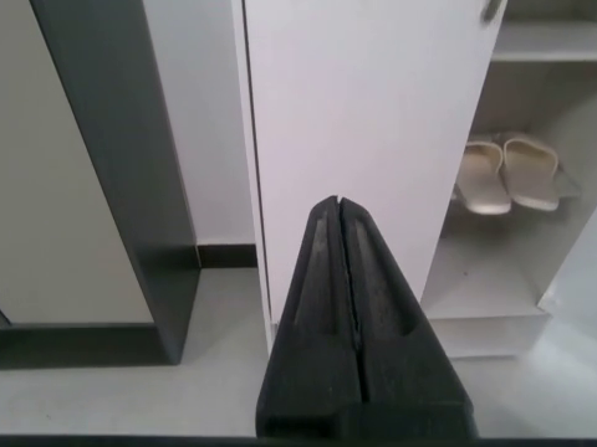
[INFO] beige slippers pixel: column 513, row 174
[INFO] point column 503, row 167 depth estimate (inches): 24.5
